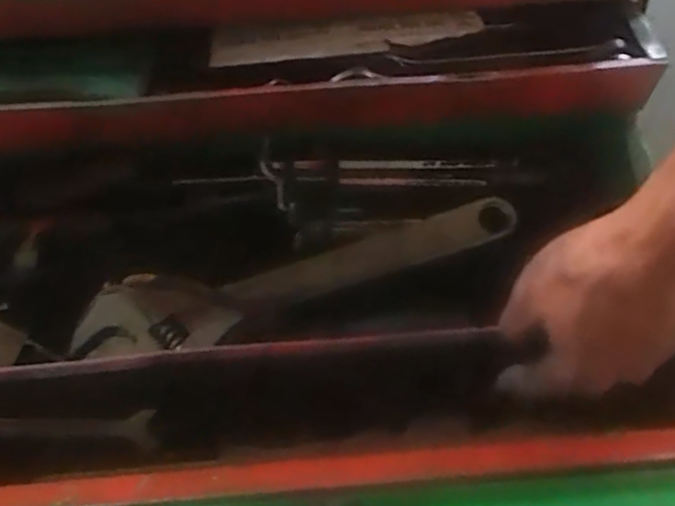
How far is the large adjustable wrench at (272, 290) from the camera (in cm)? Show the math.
Edges: (74, 333), (504, 236)
True size across the view ≈ 34.8 cm
Size in pixels = √((504 - 74)² + (333 - 236)²) = 441 px
Focal length ≈ 680 px
Distance = focal length × true size / size in pixels = 680 × 34.8 / 441 = 53.7 cm
